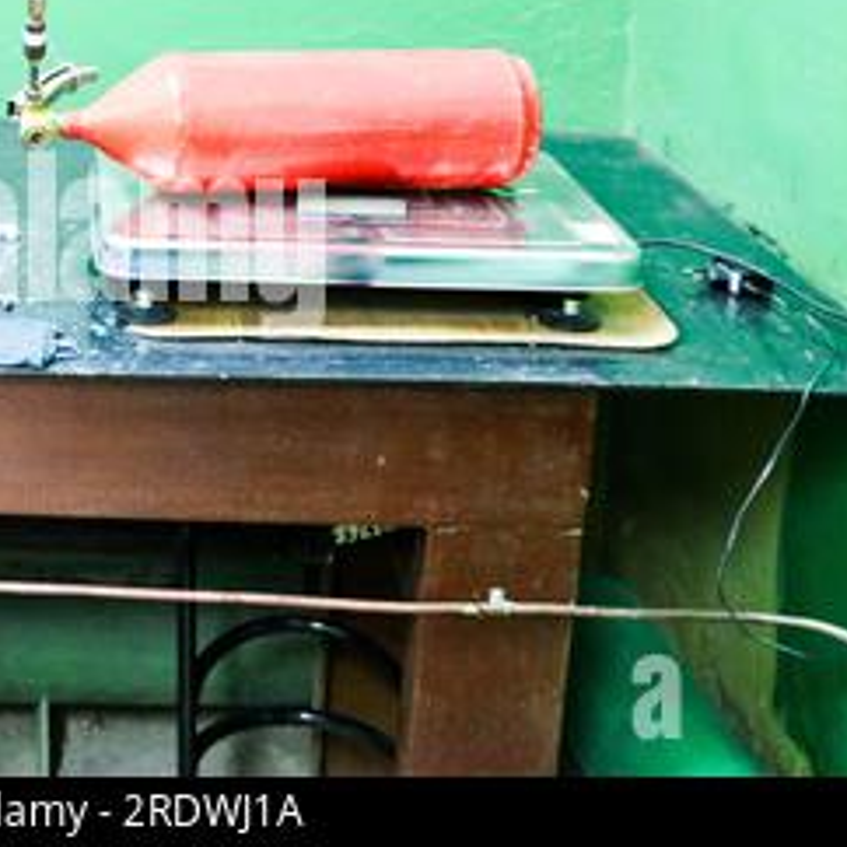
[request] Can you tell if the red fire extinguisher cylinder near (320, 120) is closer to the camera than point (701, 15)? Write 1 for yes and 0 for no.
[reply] 1
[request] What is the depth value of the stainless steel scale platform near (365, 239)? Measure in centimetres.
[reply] 199.7
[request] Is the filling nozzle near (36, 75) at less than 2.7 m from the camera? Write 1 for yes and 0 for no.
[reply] 1
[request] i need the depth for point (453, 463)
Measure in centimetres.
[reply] 200.2
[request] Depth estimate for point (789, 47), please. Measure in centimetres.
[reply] 221.6
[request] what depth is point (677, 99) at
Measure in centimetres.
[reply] 250.2
